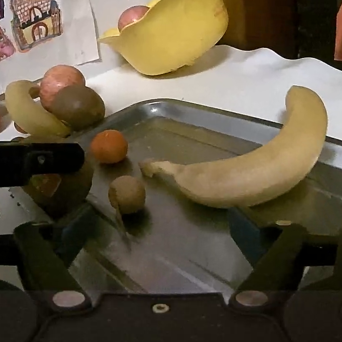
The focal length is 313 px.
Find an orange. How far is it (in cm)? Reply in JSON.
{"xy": [109, 146], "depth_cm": 27.3}
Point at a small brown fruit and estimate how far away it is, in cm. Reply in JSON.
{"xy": [127, 194], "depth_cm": 20.6}
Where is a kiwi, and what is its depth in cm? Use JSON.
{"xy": [61, 197], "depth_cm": 20.3}
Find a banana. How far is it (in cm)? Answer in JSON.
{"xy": [261, 164], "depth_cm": 19.7}
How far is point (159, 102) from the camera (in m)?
0.356
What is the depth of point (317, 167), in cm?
22.4
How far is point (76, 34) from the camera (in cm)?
47.4
